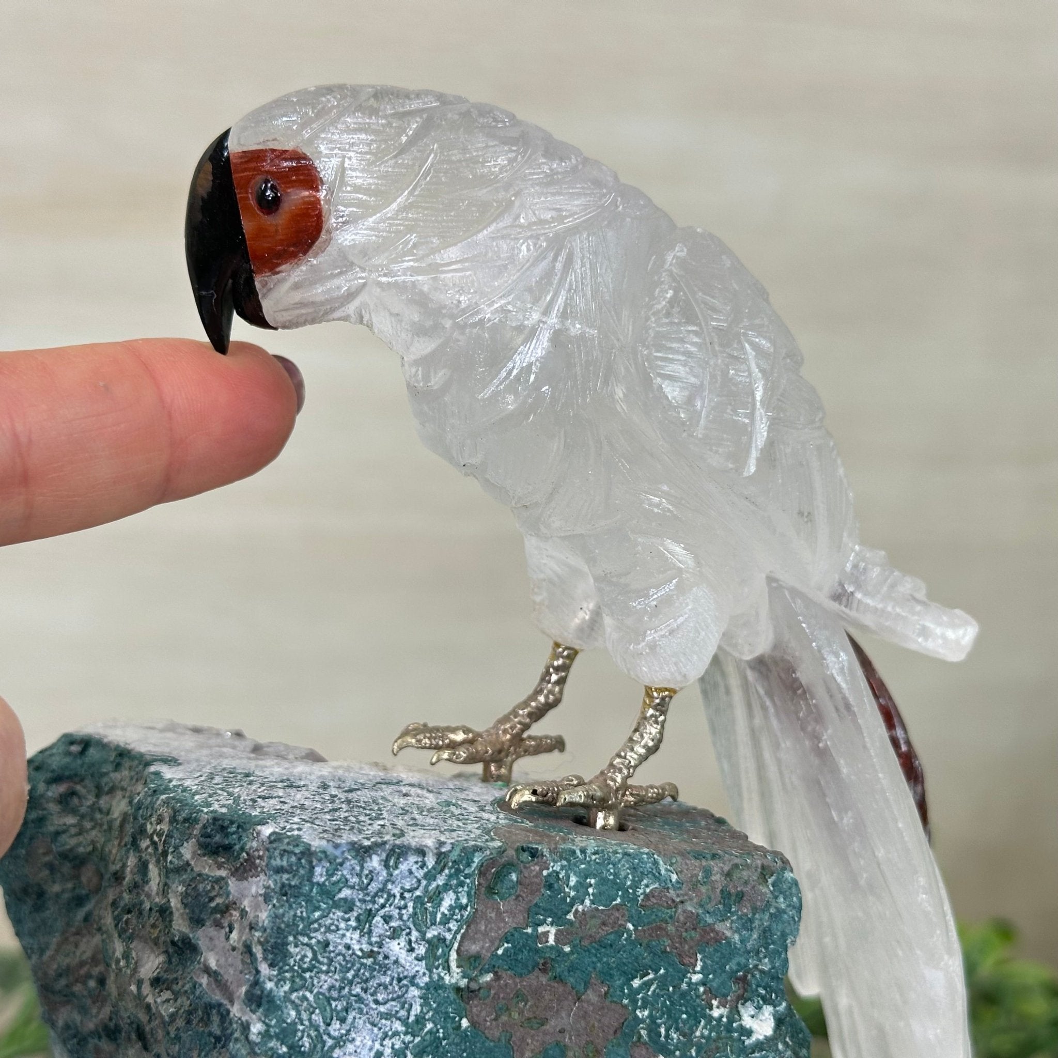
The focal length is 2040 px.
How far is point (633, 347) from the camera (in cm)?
19.4
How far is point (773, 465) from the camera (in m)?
0.199
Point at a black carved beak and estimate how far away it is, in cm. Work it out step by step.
Pixel: (218, 250)
Opposite edges: (214, 140), (227, 351)
Span in the image = √((227 − 214)² + (351 − 140)²) = 211 px
Real span ≈ 2.0 cm
Depth = focal length × real span ÷ span in the image = 2040 × 2.0 ÷ 211 = 19.3 cm
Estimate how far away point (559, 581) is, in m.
0.216
